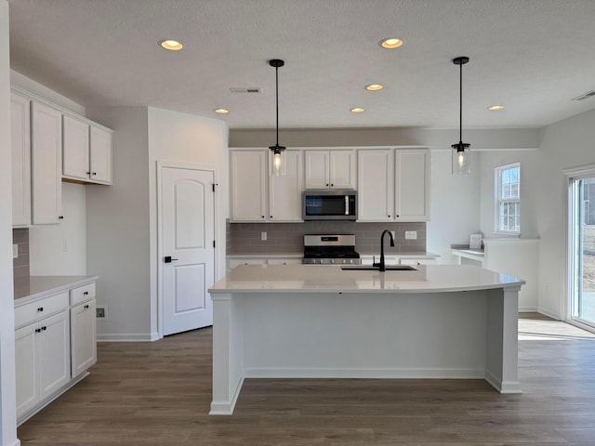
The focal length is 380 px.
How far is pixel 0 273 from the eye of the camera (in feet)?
6.73

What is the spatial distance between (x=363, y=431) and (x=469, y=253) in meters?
4.40

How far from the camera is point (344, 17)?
229 cm

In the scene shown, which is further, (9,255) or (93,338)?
(93,338)

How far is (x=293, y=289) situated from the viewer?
253 cm

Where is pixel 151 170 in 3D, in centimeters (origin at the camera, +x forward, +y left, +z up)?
(418, 161, 58)

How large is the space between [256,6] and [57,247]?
9.69ft

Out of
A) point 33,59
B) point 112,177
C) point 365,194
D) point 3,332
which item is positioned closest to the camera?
point 3,332

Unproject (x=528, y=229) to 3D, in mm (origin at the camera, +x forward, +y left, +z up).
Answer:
(5449, -3307, -100)

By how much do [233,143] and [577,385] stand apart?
15.0 ft

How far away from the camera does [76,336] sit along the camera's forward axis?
299 centimetres

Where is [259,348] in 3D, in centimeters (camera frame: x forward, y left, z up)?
(316, 31, -105)

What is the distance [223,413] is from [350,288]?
3.96ft

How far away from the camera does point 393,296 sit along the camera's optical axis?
3.13 metres

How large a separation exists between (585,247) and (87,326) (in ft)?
17.9

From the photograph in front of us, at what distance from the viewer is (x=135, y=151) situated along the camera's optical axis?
4164mm

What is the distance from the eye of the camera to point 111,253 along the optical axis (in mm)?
4156

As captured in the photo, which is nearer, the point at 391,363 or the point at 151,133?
the point at 391,363

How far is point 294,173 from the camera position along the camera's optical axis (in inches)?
204

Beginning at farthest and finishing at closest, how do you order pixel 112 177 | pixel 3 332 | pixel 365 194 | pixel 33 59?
pixel 365 194
pixel 112 177
pixel 33 59
pixel 3 332

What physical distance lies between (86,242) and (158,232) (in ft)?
2.49

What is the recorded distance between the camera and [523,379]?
3133mm

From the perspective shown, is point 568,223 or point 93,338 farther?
point 568,223
